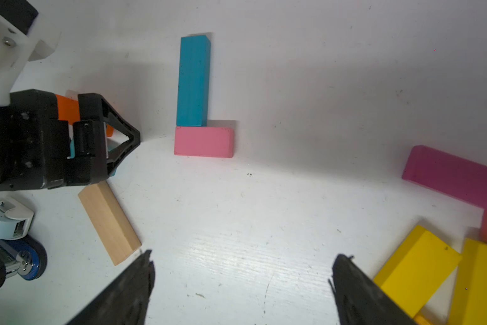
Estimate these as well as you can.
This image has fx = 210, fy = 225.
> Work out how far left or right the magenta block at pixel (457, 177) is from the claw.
Maybe 16.7 centimetres to the right.
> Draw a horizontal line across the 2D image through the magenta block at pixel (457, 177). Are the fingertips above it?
No.
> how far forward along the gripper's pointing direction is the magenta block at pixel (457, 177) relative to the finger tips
7.6 centimetres from the fingertips.
